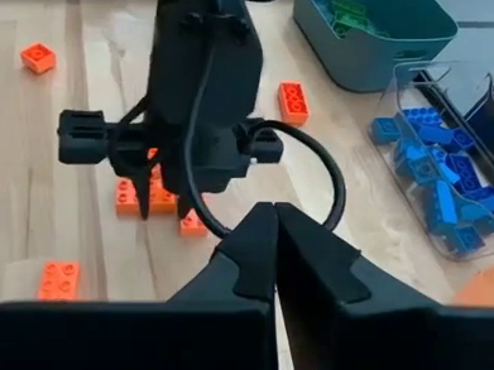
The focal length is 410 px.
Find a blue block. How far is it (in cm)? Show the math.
Pixel: (459, 162)
Edge pixels: (456, 154), (470, 191)
Size in the image = √((470 - 456)² + (191 - 154)²) = 40 px
Physical size ≈ 5.4 cm
Distance from the camera = focal length × physical size / size in the image = 410 × 5.4 / 40 = 55.4 cm
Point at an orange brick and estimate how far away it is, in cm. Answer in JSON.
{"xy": [38, 58], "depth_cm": 54.9}
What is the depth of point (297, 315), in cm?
8.0
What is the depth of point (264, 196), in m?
0.504
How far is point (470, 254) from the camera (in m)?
0.493
